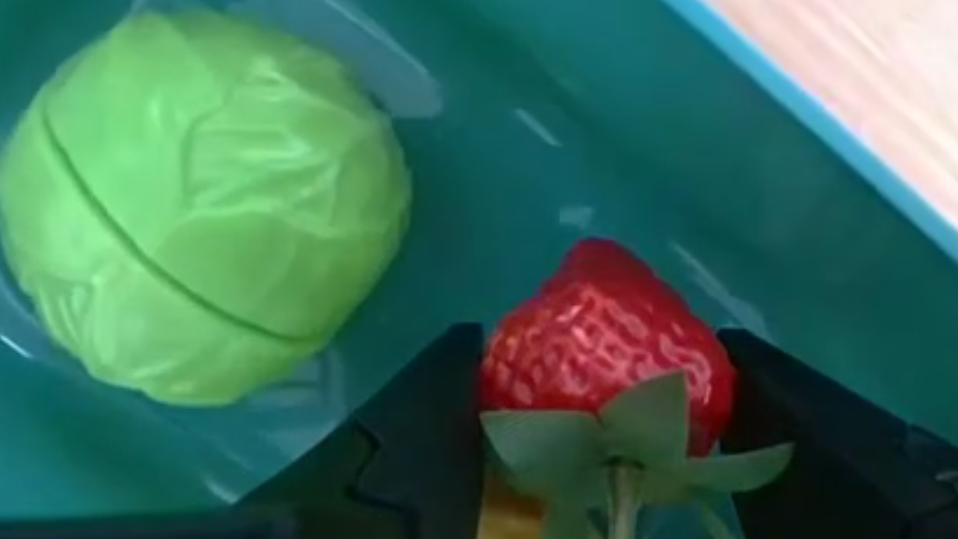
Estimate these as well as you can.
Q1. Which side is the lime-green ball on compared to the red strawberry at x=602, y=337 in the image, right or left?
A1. left

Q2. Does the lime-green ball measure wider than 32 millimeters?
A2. yes

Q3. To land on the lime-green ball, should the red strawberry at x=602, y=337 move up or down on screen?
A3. up

